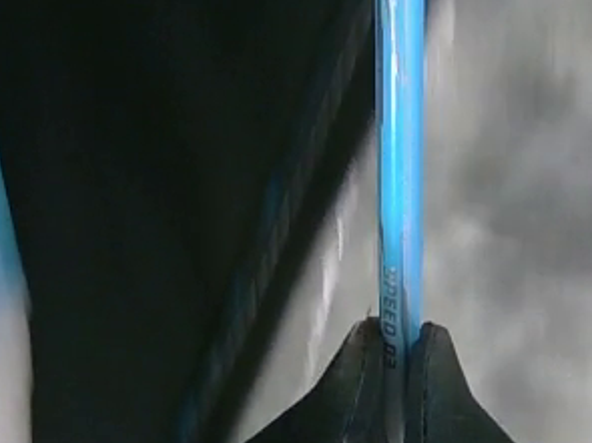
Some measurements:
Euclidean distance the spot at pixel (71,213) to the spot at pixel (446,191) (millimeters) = 98
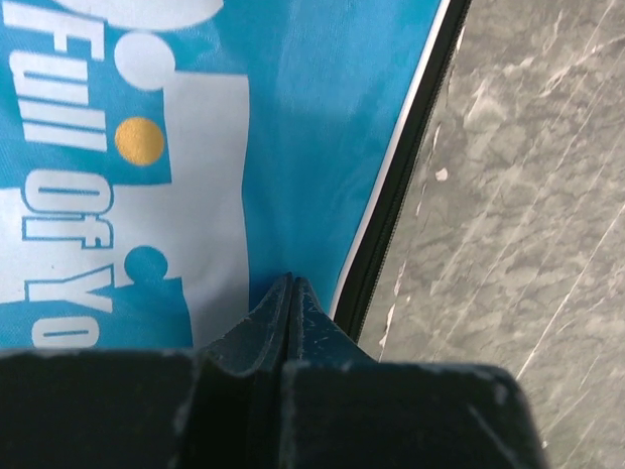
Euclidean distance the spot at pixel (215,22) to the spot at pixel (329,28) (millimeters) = 36
